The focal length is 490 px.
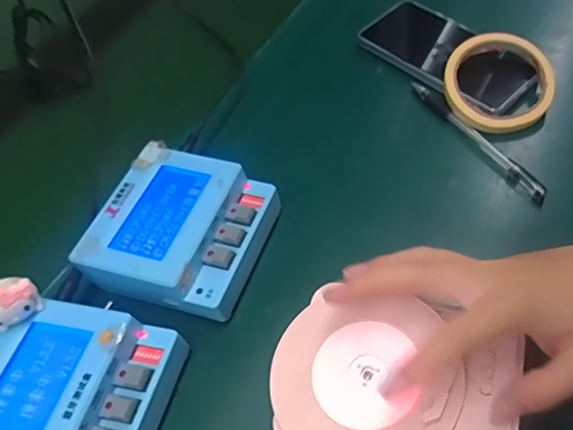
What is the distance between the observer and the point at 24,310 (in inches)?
11.96

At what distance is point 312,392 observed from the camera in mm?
254

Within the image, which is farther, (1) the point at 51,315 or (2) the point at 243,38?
(2) the point at 243,38

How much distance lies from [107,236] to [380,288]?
0.614ft

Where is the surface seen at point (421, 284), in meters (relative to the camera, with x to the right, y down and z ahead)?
(0.069, 0.035, 0.239)

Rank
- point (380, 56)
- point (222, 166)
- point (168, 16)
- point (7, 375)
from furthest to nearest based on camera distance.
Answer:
1. point (168, 16)
2. point (380, 56)
3. point (222, 166)
4. point (7, 375)

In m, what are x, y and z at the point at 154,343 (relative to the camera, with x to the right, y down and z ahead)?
(-0.077, 0.078, 0.311)

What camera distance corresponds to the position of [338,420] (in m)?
0.244

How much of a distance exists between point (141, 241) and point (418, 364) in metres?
0.204

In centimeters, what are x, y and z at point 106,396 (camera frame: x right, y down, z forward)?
(-9.7, 10.1, 28.8)

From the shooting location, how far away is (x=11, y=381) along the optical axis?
296 mm

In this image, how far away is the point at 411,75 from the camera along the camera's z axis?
448 mm

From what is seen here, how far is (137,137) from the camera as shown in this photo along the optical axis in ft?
1.812

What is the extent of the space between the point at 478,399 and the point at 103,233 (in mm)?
252

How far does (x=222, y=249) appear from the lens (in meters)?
0.336

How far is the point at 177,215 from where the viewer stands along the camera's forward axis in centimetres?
34.7

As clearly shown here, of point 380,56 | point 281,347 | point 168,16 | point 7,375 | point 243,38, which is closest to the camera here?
point 281,347

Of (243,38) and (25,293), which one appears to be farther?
(243,38)

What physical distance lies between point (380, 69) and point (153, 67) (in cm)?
22.9

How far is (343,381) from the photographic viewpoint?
25.5 centimetres

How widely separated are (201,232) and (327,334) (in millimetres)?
110

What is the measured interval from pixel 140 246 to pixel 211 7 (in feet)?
1.313

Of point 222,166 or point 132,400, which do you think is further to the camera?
point 222,166
